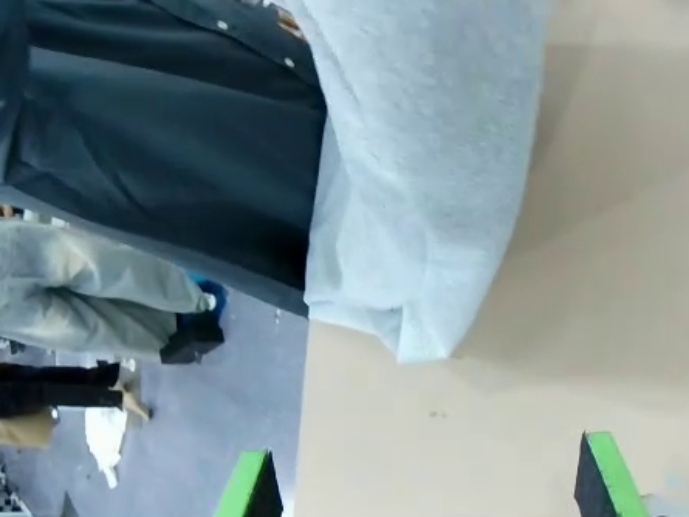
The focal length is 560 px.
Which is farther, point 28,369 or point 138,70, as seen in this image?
point 28,369

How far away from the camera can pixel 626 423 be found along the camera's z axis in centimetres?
37.3

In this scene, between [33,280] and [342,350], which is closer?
[342,350]

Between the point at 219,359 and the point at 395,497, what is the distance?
5.468ft

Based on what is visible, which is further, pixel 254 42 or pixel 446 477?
pixel 254 42

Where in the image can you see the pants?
(417,129)

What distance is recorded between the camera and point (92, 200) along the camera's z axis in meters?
0.473

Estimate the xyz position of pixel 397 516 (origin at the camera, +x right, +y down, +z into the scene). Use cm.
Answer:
(4.9, 24.6, 49.5)

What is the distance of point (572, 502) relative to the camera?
1.279 ft

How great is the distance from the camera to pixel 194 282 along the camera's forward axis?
217.2cm

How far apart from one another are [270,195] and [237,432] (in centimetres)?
154.8

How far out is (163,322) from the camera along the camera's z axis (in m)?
2.161

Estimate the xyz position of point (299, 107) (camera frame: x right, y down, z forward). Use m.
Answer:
(-0.052, -0.174, 0.630)

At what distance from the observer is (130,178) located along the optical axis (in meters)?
0.492

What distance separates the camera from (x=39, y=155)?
0.420 m

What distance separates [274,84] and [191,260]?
225 mm

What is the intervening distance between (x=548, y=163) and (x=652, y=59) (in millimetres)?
128

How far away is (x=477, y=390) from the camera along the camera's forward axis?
1.517 ft
